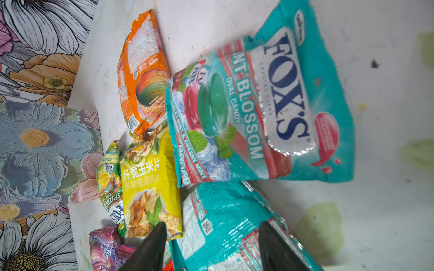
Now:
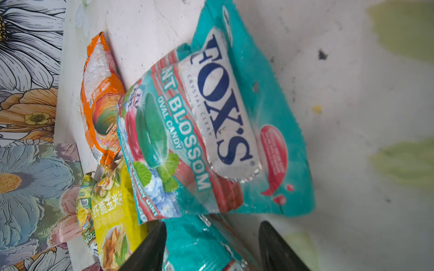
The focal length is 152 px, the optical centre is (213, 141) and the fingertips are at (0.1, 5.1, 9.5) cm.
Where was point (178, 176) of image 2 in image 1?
[234, 146]
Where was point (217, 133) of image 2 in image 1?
[278, 113]
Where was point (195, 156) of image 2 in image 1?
[252, 131]
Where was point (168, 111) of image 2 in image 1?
[235, 91]
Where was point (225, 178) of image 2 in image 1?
[278, 151]
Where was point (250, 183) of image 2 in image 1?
[301, 156]
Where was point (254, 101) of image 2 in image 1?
[313, 92]
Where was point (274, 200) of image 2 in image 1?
[322, 169]
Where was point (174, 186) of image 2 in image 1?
[229, 153]
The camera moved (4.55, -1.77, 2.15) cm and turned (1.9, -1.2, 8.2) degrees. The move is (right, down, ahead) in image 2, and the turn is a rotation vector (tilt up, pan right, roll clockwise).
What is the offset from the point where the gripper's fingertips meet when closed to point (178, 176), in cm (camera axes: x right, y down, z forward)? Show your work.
Match in image 1: (234, 146)
Lens distortion: small
With the camera's turn undone = (234, 146) rotated by (-1.9, 1.2, -8.2) degrees = (238, 148)
Disparity in x = 238 - 178 = 60 px
Pixels from centre = 238 - 213 = 25 px
Depth = (focal length · move right - pixels from centre · move ahead) / disparity = (152 · 4.55 - 25 · 2.15) / 60 = (691.6 - 53.75) / 60 = 637.85 / 60 = 10.6 cm
Right of the camera = (x - centre x) · depth / focal length = (178 - 213) · 10.6 / 152 = -2.4 cm
Down from the camera = (y - centre y) · depth / focal length = (176 - 141) · 10.6 / 152 = 2.4 cm
Offset = (right, down, depth) - fingertips = (-2.4, 2.4, 10.6) - (0.1, 5.1, 9.5) = (-2.5, -2.7, 1.1) cm
Between the fingers? no
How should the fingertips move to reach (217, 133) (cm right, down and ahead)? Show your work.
Match in image 1: (278, 113)
Lens distortion: small
With the camera's turn undone = (278, 113) rotated by (-1.9, 1.2, -8.2) degrees = (277, 109)
Disparity in x = 277 - 217 = 60 px
Pixels from centre = 277 - 213 = 64 px
Depth = (focal length · move right - pixels from centre · move ahead) / disparity = (152 · 4.55 - 64 · 2.15) / 60 = (691.6 - 137.6) / 60 = 554 / 60 = 9.2 cm
Right of the camera = (x - centre x) · depth / focal length = (217 - 213) · 9.2 / 152 = 0.2 cm
Down from the camera = (y - centre y) · depth / focal length = (133 - 141) · 9.2 / 152 = -0.5 cm
Offset = (right, down, depth) - fingertips = (0.2, -0.5, 9.2) - (0.1, 5.1, 9.5) = (0.1, -5.6, -0.3) cm
Between the fingers? no
